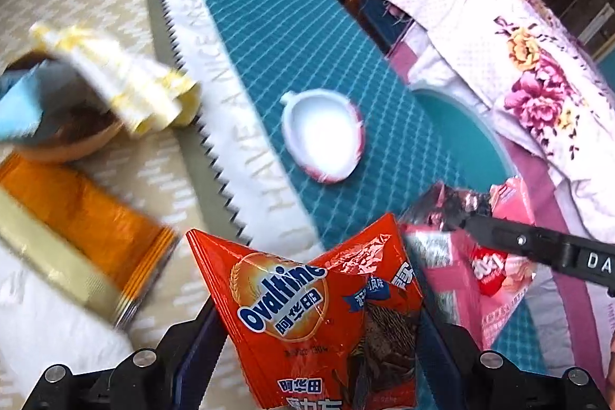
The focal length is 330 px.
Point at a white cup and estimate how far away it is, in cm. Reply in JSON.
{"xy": [323, 136], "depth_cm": 21.8}
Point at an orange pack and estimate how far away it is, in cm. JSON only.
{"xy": [66, 220], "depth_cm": 12.8}
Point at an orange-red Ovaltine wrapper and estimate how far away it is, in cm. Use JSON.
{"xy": [304, 309], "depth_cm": 9.4}
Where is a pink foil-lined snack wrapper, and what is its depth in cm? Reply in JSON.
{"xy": [500, 277], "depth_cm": 15.8}
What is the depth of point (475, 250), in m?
0.167
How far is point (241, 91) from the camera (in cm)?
23.2
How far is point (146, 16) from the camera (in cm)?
23.6
